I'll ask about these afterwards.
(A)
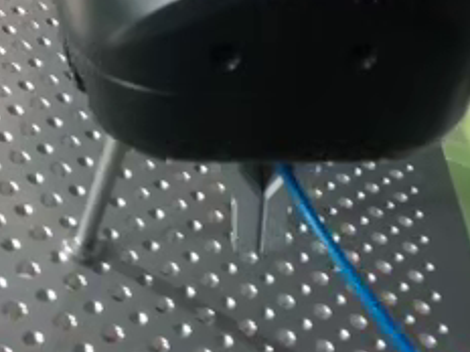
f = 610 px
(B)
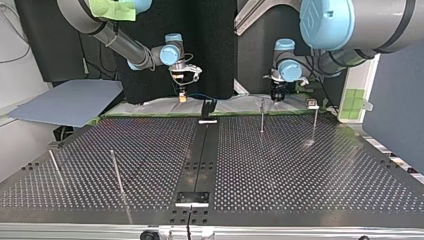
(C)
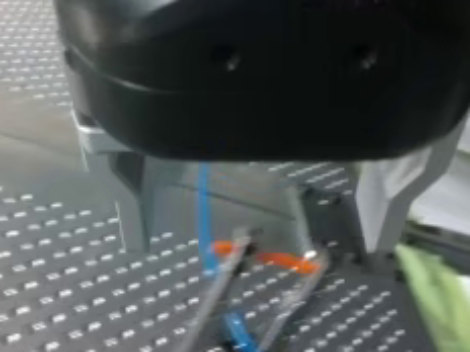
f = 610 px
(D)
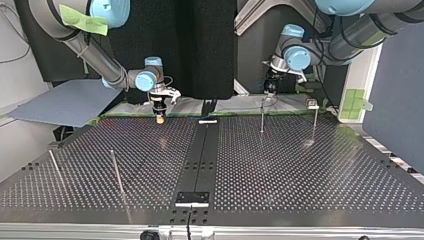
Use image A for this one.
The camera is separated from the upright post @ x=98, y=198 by 9.8 inches.
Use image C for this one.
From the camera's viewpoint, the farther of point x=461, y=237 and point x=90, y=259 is point x=461, y=237.
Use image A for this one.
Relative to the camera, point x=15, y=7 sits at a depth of 14.4 inches.
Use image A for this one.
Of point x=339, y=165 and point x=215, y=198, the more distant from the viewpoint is point x=339, y=165.
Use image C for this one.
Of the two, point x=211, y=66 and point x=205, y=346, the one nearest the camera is point x=211, y=66.
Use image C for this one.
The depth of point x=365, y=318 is 17.5 inches.
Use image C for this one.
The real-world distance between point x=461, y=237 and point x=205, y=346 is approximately 18.9 inches.
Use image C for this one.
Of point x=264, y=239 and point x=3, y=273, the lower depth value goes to point x=3, y=273.
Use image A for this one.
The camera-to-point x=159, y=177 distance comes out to 12.7 inches.
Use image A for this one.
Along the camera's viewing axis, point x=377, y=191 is 15.1 inches out.
